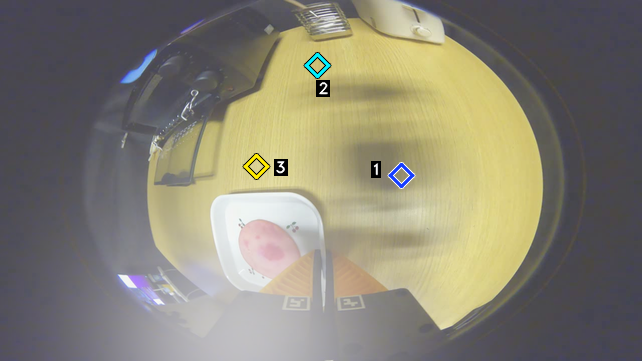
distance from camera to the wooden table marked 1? 13.2 cm
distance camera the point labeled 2 14.6 cm
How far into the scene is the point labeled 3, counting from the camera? 17.8 cm
